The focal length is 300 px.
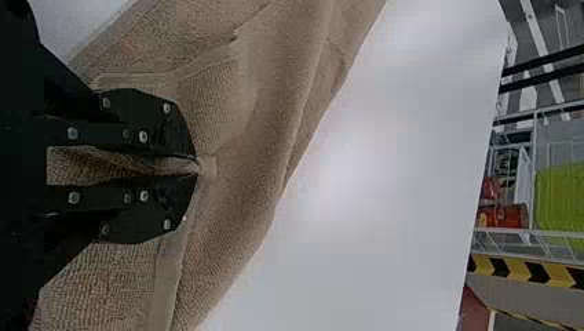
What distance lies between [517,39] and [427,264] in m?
4.800

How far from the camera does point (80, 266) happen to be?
16.9cm

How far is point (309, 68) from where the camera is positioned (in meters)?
0.264

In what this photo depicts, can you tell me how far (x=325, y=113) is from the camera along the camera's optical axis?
1.074 feet

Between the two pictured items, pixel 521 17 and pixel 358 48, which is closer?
pixel 358 48

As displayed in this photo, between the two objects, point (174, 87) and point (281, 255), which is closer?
point (174, 87)

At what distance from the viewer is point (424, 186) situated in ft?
1.430

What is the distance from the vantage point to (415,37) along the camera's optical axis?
475 mm

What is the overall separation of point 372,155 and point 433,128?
167mm

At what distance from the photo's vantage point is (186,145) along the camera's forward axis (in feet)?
0.599

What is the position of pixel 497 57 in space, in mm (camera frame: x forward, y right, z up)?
(706, 480, 255)

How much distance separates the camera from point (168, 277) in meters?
0.200

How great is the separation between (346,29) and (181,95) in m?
0.214

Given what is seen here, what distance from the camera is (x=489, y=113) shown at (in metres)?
0.631

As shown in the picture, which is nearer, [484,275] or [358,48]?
[358,48]

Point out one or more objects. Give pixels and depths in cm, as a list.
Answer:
- towel (241,138): 24.0 cm

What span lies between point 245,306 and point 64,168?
163mm

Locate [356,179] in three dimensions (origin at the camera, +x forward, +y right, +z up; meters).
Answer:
(0.345, 0.068, -0.018)
